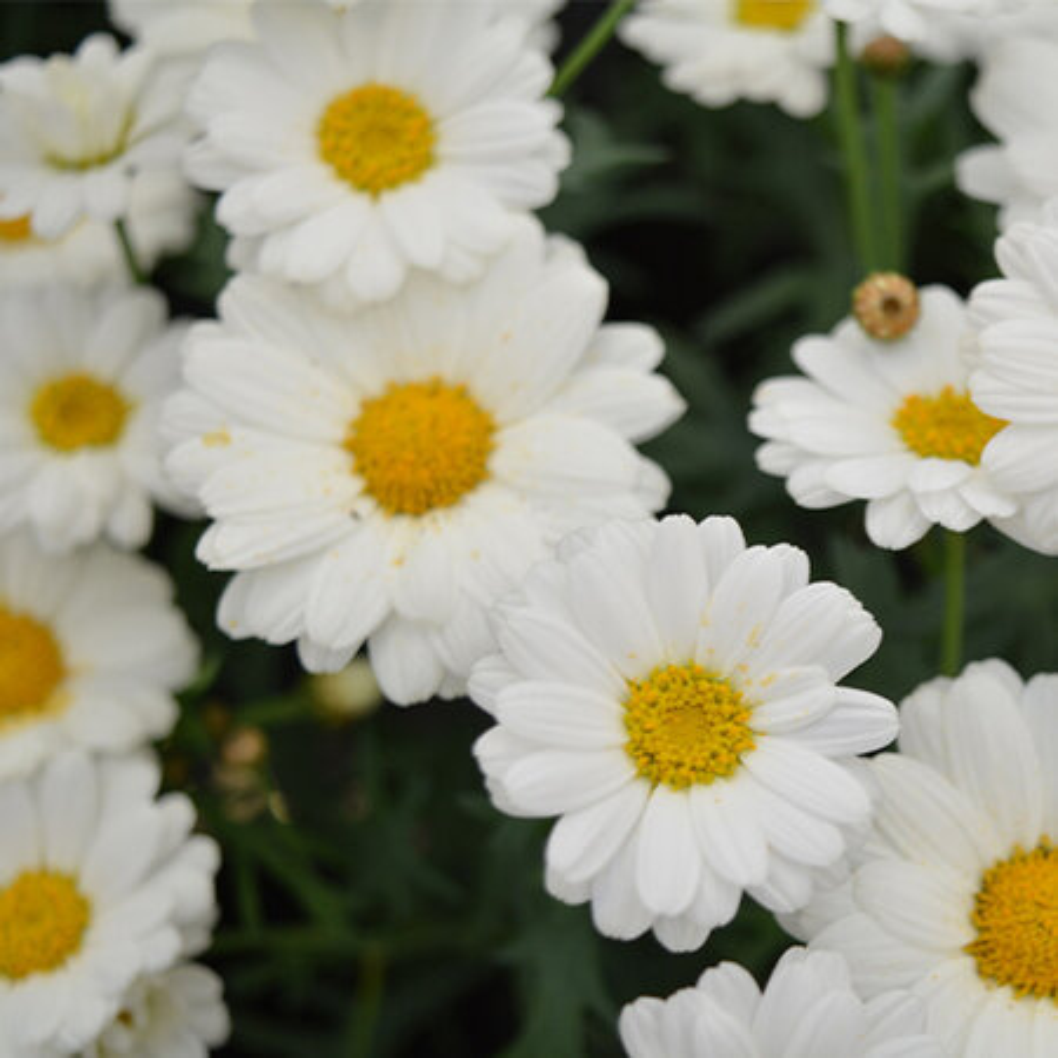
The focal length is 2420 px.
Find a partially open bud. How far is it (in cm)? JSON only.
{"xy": [346, 692], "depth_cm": 28.1}
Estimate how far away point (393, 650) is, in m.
0.23
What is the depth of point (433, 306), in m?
0.25
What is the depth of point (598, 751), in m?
0.21
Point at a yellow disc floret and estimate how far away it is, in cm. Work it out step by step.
Pixel: (422, 445)
Endpoints: (353, 464), (494, 426)
Span in the image = sqrt((494 - 353)^2 + (464 - 426)^2) = 146 px
True span: about 1.5 cm
Depth = focal length * true span / span in the image = 2420 * 1.5 / 146 = 24.9 cm
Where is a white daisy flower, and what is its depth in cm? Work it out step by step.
Pixel: (410, 452)
Endpoints: (198, 551), (659, 344)
Span in the image = sqrt((659 - 198)^2 + (551 - 344)^2) = 505 px
True span: about 5.0 cm
Depth = focal length * true span / span in the image = 2420 * 5.0 / 505 = 24.0 cm
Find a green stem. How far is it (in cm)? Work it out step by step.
Pixel: (854, 153)
Endpoints: (840, 22), (868, 271)
Span in the image = sqrt((868 - 840)^2 + (271 - 22)^2) = 251 px
True span: about 2.6 cm
Depth = focal length * true span / span in the image = 2420 * 2.6 / 251 = 25.1 cm
